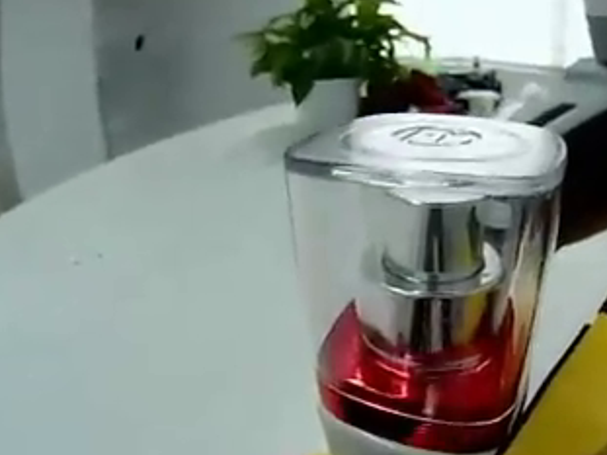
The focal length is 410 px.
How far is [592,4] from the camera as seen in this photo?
93 millimetres

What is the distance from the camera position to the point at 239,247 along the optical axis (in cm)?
42.5

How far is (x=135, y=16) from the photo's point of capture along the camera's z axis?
8.665 ft

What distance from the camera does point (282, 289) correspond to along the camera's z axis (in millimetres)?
338

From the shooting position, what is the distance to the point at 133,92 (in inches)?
113.59

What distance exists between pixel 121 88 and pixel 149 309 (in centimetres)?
311.8

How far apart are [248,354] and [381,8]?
81.6 centimetres

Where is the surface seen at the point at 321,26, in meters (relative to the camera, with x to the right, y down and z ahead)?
(0.016, -0.439, 0.833)

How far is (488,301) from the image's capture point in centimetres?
5.6

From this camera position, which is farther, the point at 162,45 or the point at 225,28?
the point at 162,45

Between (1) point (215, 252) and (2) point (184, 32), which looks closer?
(1) point (215, 252)

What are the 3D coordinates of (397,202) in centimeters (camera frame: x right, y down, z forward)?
(1.2, -0.3, 5.4)

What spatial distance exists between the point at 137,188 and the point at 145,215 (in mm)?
173

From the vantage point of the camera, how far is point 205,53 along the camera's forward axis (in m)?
2.526

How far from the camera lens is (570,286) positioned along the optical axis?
0.946 feet

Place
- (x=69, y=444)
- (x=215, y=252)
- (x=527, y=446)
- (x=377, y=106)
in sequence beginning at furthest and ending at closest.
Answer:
(x=377, y=106)
(x=215, y=252)
(x=69, y=444)
(x=527, y=446)

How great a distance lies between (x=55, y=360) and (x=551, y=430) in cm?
35.0

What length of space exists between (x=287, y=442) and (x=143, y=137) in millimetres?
3195

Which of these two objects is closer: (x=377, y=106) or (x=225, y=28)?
(x=377, y=106)

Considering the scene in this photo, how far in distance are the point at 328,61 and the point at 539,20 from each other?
1.542m

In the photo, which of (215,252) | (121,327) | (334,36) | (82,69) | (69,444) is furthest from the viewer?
(82,69)

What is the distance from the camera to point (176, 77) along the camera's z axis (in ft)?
8.816

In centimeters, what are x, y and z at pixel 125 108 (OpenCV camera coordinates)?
(-143.6, -94.9, 296.8)
